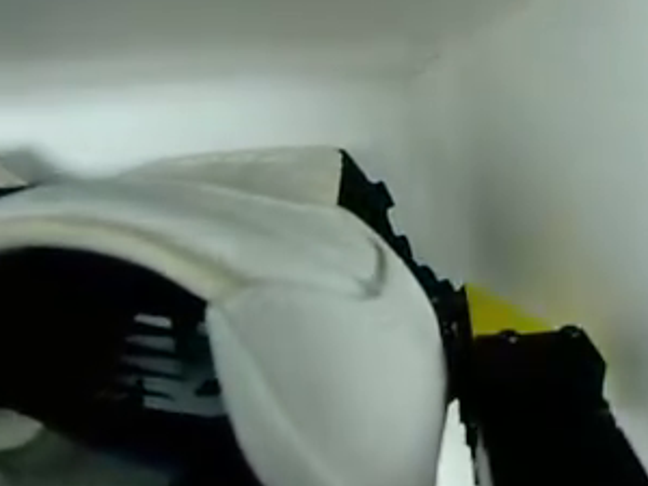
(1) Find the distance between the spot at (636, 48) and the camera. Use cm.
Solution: about 5.3 centimeters
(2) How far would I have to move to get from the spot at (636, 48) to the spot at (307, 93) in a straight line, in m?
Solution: about 0.142 meters
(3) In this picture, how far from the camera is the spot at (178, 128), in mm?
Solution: about 183 millimeters
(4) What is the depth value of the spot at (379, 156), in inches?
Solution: about 7.3 inches
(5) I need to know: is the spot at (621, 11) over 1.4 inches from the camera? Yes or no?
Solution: yes
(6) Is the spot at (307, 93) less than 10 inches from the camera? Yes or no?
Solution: yes
